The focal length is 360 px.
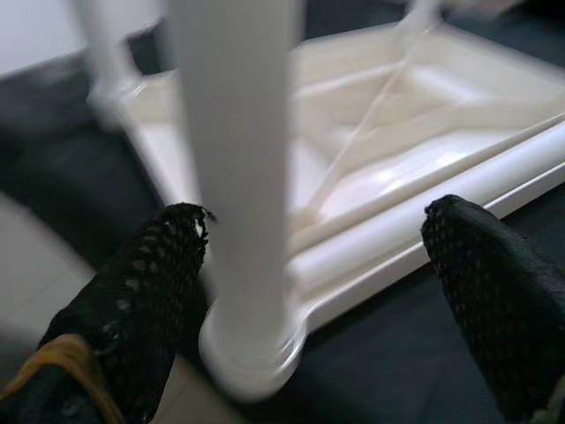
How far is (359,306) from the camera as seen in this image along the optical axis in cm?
22.9

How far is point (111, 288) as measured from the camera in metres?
0.063

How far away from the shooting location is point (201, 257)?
0.096 meters

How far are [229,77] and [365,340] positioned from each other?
184 mm

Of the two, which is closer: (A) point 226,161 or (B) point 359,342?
(A) point 226,161

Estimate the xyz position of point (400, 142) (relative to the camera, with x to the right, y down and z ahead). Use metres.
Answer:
(0.110, -0.061, 0.333)

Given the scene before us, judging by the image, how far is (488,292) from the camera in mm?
70

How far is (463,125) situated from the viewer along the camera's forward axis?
0.363m

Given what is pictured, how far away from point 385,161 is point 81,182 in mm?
278

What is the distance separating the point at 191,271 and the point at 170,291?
0.013 metres

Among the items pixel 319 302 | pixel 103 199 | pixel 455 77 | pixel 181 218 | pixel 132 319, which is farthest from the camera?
pixel 455 77

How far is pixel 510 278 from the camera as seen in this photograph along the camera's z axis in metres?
0.065

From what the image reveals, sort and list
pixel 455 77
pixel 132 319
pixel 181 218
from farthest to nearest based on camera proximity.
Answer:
1. pixel 455 77
2. pixel 181 218
3. pixel 132 319

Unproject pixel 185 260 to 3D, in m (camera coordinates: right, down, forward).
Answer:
(-0.023, 0.012, 0.085)

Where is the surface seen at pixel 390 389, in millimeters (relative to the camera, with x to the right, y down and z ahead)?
(61, 102, 202)

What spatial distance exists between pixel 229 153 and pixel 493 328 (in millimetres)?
71

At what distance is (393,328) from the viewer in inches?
8.76

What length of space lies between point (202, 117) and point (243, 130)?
0.011 meters

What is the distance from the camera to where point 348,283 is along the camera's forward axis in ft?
0.728

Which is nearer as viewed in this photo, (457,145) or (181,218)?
(181,218)

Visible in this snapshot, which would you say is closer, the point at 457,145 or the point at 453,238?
the point at 453,238

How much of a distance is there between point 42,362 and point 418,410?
19.9 cm

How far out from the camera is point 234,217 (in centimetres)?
10.7
